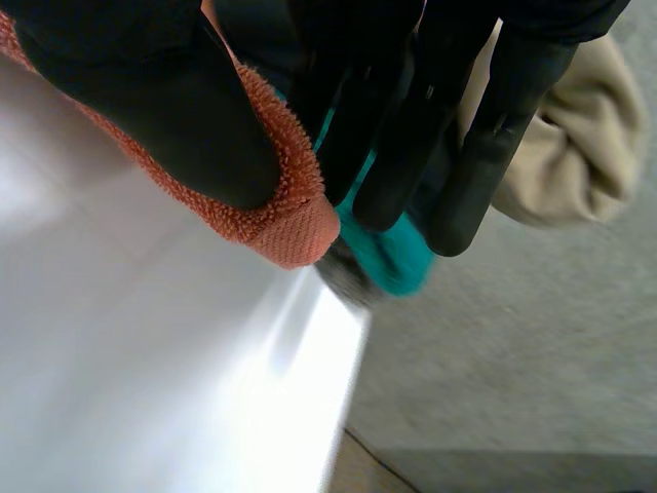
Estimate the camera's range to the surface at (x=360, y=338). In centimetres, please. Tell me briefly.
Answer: Approximately 26 cm.
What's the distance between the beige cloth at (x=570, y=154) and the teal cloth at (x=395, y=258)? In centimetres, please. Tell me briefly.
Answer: That's roughly 9 cm.
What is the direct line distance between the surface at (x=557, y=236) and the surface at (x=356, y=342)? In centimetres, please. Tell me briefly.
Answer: Somewhere around 57 cm.
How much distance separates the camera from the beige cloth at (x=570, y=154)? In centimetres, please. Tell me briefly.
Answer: It's roughly 18 cm from the lens.
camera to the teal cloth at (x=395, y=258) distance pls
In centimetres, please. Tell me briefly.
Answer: About 22 cm.
